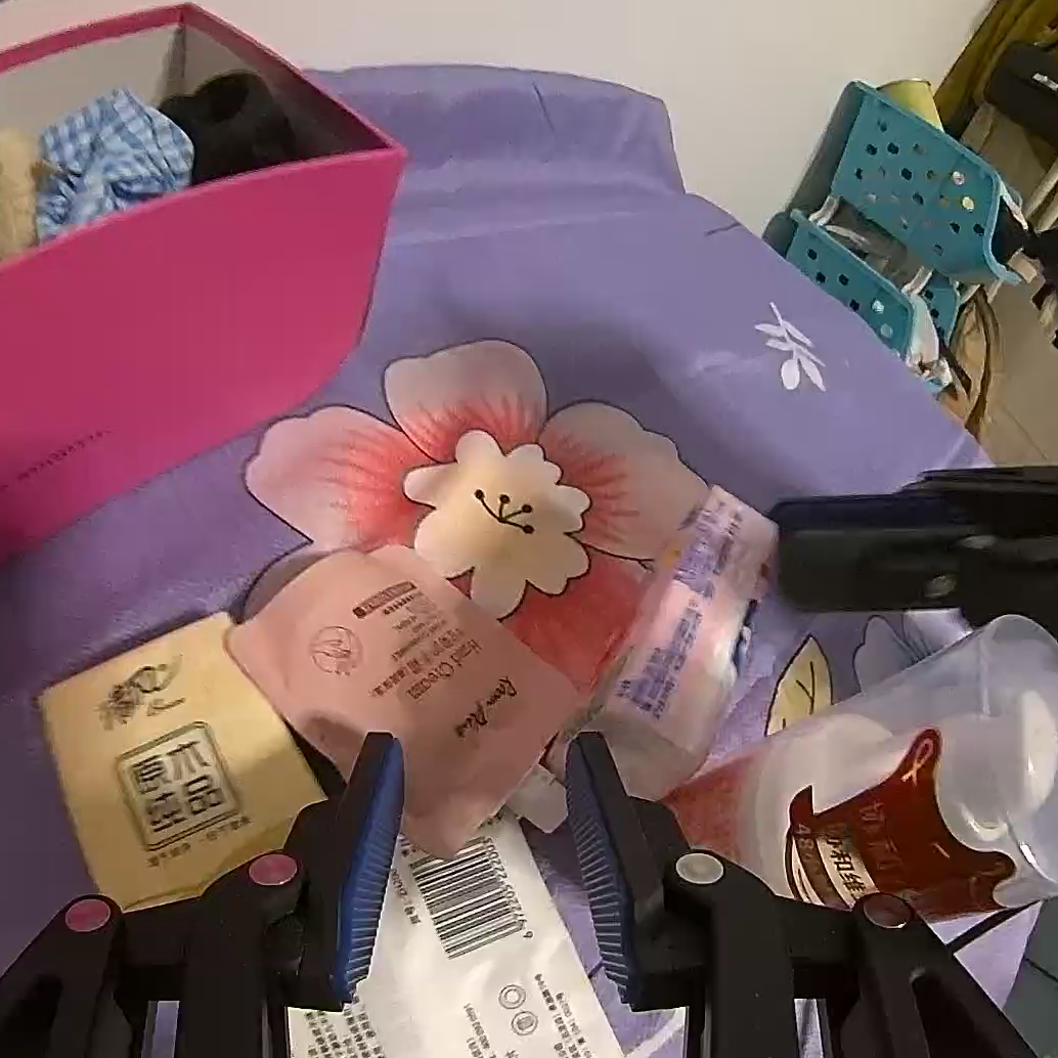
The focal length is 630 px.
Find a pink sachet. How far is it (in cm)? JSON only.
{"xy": [423, 679], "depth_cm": 14.7}
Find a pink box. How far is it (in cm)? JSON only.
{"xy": [3, 444], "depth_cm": 11.8}
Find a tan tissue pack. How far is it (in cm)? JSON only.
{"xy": [177, 772], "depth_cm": 11.5}
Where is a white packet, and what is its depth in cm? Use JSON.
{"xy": [484, 1017], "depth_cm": 12.0}
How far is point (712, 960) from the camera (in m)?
0.060
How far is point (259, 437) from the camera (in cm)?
19.4
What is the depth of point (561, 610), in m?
0.187
